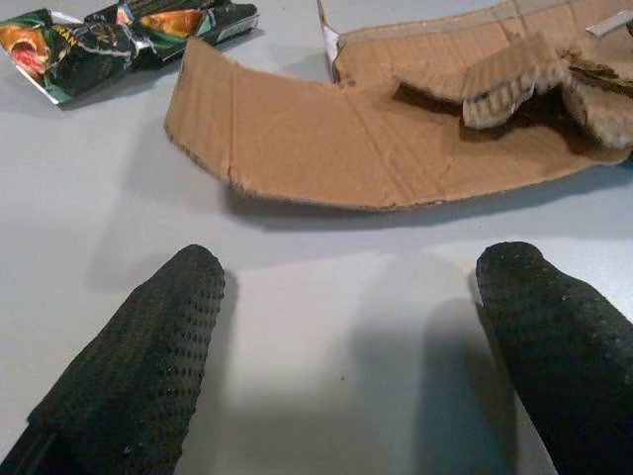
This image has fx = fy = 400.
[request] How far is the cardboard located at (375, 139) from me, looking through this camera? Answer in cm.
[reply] 14.7 centimeters
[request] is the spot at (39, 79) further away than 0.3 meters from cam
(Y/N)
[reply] N
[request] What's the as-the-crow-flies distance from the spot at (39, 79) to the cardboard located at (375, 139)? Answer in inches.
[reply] 6.0 inches
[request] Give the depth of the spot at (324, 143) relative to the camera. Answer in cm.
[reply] 14.0 centimeters
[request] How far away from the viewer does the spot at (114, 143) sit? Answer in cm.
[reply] 15.8 centimeters
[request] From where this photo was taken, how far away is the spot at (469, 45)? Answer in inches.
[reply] 8.3 inches
